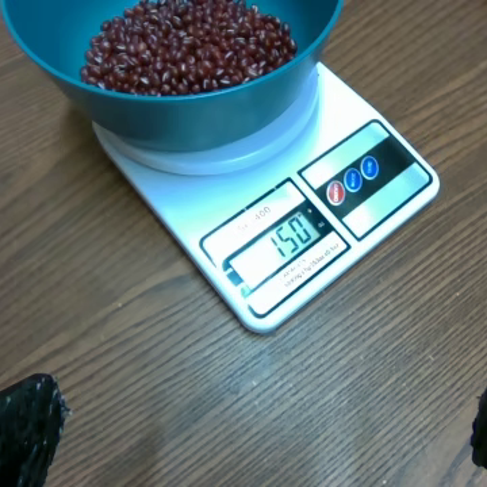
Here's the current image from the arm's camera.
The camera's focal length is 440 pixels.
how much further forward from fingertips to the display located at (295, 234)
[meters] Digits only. 0.156
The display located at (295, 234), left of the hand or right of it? right
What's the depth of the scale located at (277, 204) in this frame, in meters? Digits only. 0.254
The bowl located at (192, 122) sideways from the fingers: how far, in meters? left 0.038
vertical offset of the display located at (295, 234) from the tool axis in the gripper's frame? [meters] down 0.032
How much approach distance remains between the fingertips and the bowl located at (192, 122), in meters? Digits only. 0.131
